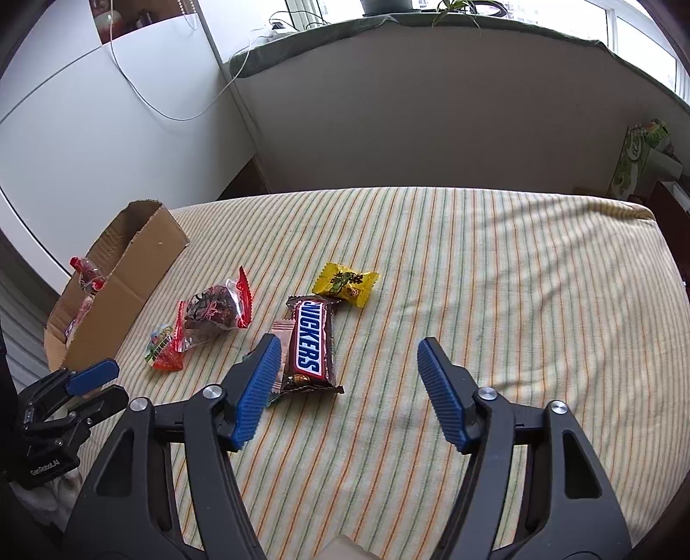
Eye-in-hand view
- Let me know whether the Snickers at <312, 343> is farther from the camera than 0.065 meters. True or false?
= True.
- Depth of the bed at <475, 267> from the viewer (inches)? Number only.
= 7.2
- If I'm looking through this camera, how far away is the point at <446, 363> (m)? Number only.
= 0.091
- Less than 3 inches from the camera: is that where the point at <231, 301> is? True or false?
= False.
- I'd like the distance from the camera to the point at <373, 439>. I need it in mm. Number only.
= 130
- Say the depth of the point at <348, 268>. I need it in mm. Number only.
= 210
